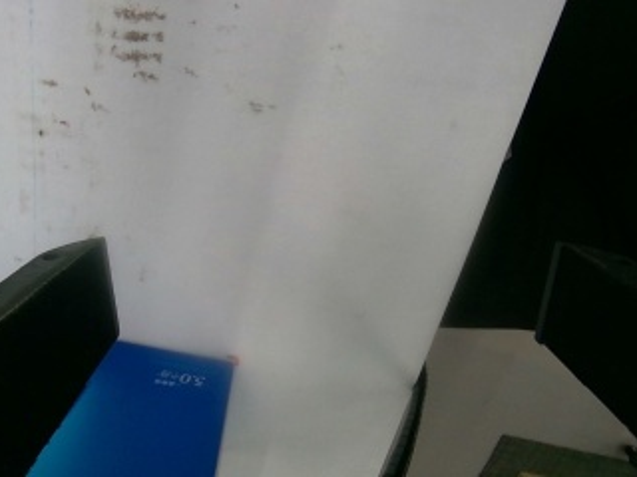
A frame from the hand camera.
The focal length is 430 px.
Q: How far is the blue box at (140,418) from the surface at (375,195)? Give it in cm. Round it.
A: 21 centimeters
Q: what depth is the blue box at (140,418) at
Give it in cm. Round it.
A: 26 centimeters
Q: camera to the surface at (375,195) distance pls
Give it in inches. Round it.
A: 11 inches
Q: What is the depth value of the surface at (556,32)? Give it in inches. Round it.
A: 14 inches
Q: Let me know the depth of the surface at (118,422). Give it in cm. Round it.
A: 25 centimeters
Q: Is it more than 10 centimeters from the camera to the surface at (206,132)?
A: Yes
